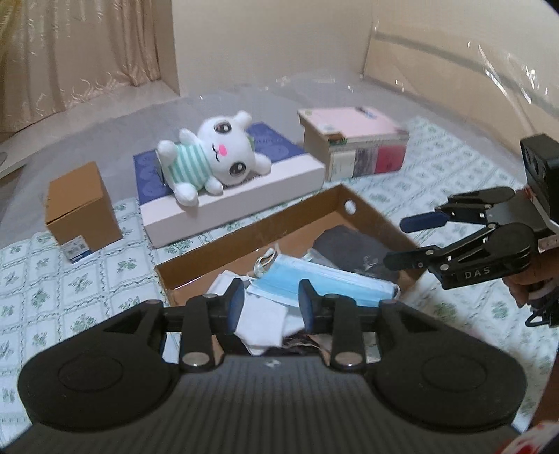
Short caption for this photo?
Robot gripper over a cluttered table

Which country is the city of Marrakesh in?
Marrakesh is in Morocco.

What distance is there between the white cloth seen at [260, 323] and the cardboard box seen at [245, 234]? [inches] Reply in plain English.
The vector from the white cloth seen at [260, 323] to the cardboard box seen at [245, 234] has a length of 5.6 inches.

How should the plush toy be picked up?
Grip its soft body gently and lift it straight up.

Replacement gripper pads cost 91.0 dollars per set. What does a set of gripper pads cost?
A set of gripper pads costs 91.0 dollars.

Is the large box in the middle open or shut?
Open

